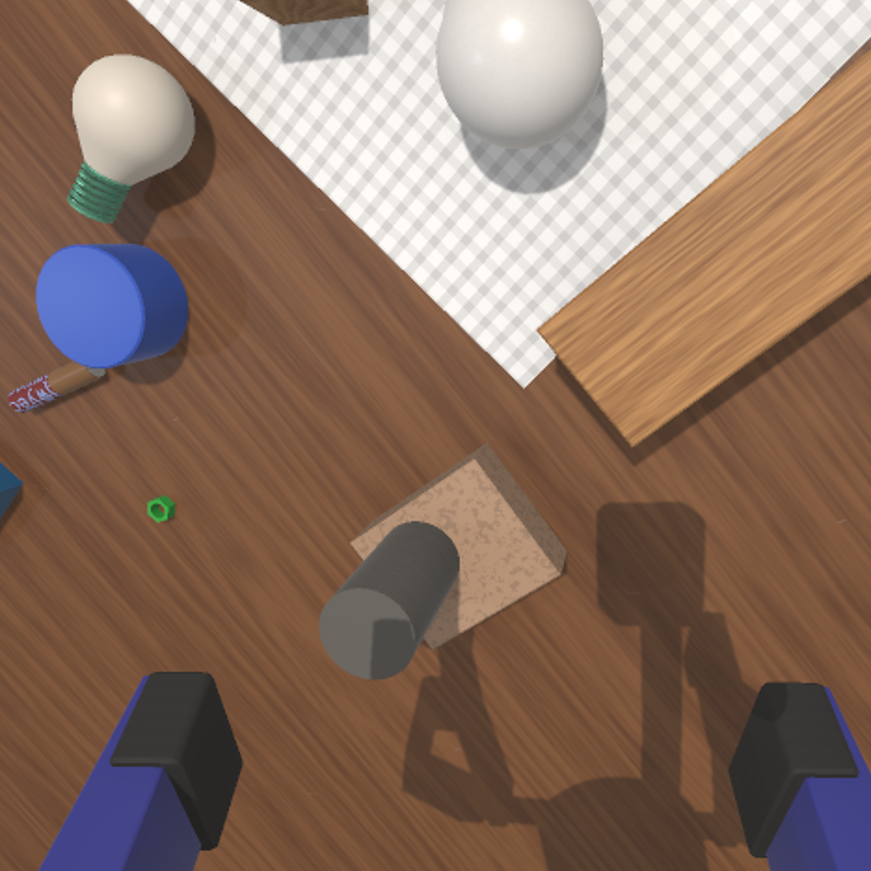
How far left or right should I steer the arm to line up with the nut at (x=157, y=512)? Round it.
Answer: left 15 centimetres
fingers to the block at (x=804, y=216) how far
Round it.
Answer: 15 centimetres
Operator question: is the cylinder at (x=389, y=602) to the gripper's left in this view?
Answer: yep
how far forward must the claw go to be level with the nut at (x=157, y=512)
Round it.
Answer: 16 centimetres
